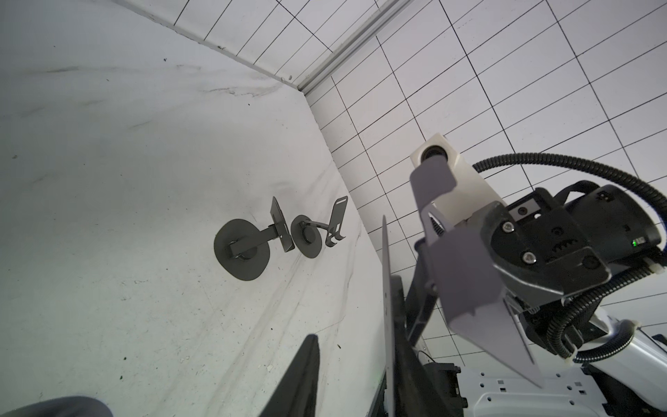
Can you tell me the distance from the gripper's fingers to the black stand at (x=239, y=244)? Give it in centimetres. Roughly is fine. Number only.
Answer:
26
